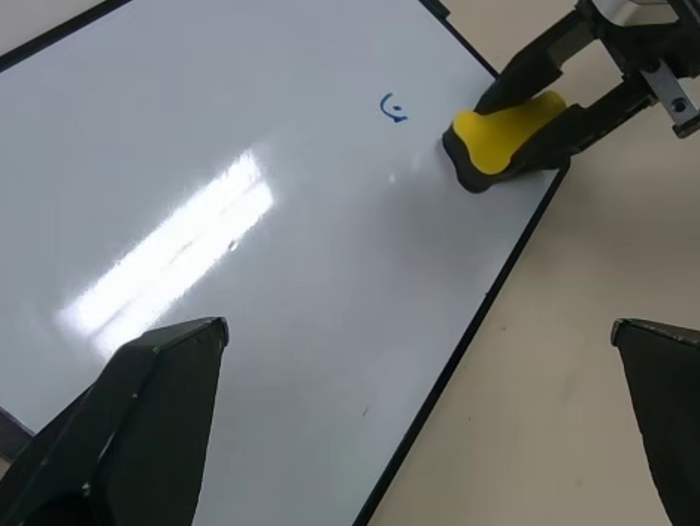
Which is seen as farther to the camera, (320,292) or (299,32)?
(299,32)

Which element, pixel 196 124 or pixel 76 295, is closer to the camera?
pixel 76 295

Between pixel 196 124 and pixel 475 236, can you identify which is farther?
pixel 475 236

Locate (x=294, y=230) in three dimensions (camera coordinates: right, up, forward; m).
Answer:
(-0.021, 0.012, 0.230)

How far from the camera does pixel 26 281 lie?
182 millimetres

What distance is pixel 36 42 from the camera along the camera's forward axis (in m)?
0.214

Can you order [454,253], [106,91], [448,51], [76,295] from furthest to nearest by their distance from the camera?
[448,51], [454,253], [106,91], [76,295]

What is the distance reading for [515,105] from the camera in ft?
0.929

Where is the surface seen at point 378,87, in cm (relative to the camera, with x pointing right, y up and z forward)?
(1.3, 8.1, 27.7)

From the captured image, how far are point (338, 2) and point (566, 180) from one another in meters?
0.148

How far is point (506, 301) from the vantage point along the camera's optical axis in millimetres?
263

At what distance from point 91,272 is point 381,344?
10.5 cm

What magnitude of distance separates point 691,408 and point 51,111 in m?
0.209

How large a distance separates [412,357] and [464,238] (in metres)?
0.065

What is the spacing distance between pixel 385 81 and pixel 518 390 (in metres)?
0.153

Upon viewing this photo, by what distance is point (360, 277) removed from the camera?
234mm

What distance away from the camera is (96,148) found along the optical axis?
208 millimetres

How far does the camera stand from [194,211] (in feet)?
0.705

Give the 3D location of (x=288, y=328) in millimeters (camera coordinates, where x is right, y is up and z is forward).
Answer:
(-22, -24, 214)

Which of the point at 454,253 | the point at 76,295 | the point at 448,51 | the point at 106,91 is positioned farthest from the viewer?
the point at 448,51

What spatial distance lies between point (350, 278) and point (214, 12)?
126mm

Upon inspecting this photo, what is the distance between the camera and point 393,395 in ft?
0.725

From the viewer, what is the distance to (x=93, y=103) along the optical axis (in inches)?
8.41
